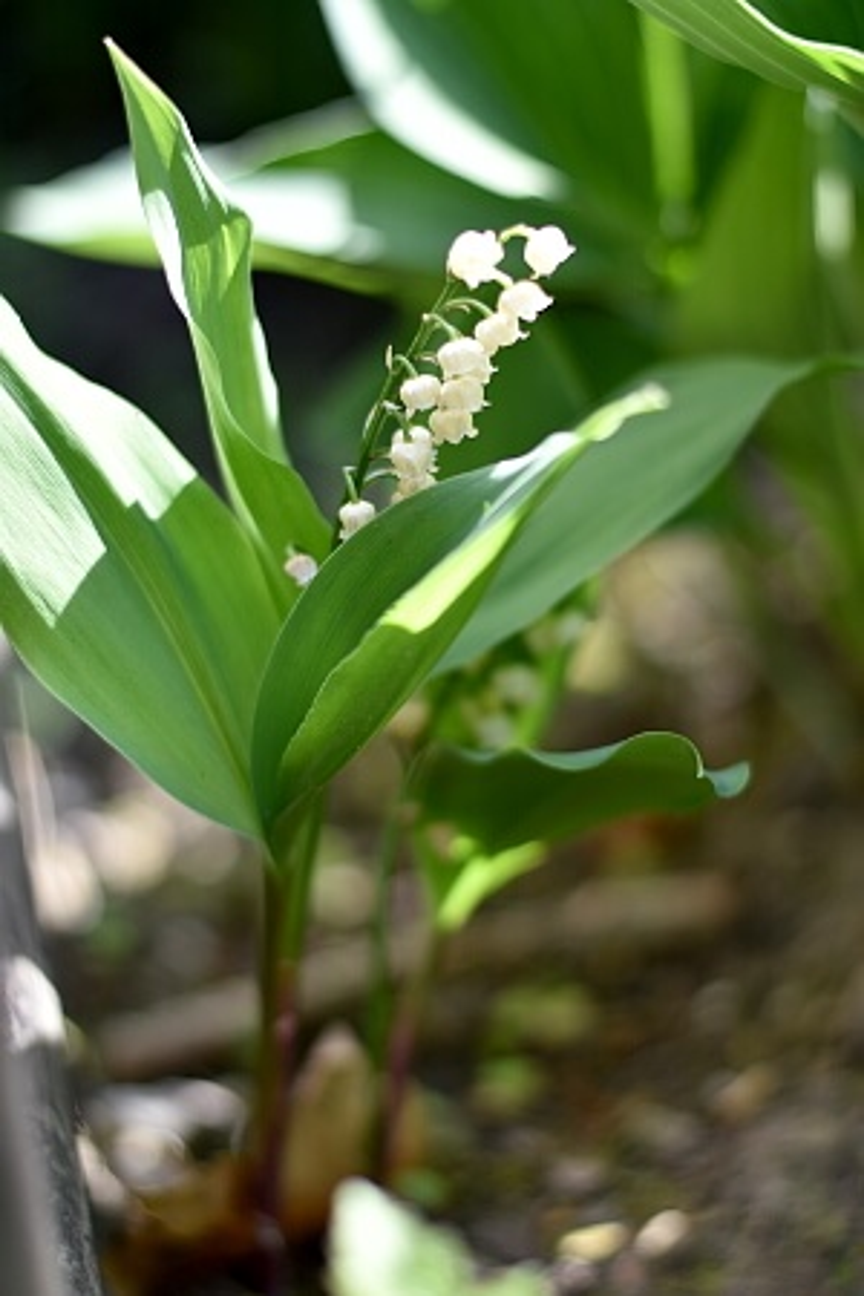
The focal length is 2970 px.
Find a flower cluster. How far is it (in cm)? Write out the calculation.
Pixel: (450, 364)
Edges: (295, 577), (545, 226)
Size in the image = sqrt((545 - 295)^2 + (577 - 226)^2) = 431 px
True size ≈ 8.3 cm
Distance from the camera = focal length * true size / size in the image = 2970 * 8.3 / 431 = 57.2 cm
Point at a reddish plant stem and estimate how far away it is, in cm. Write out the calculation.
Pixel: (404, 1058)
Edges: (381, 1179), (430, 931)
Size in the image = sqrt((430 - 381)^2 + (1179 - 931)^2) = 253 px
True size ≈ 5.9 cm
Distance from the camera = focal length * true size / size in the image = 2970 * 5.9 / 253 = 69.3 cm
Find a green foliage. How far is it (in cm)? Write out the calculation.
Pixel: (220, 318)
Edges: (110, 47), (283, 588)
Size in the image = sqrt((283 - 110)^2 + (588 - 47)^2) = 568 px
True size ≈ 11.3 cm
Distance from the camera = focal length * true size / size in the image = 2970 * 11.3 / 568 = 59.1 cm
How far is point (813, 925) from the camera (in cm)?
79.6
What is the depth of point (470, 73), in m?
0.780
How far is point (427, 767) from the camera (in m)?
0.657
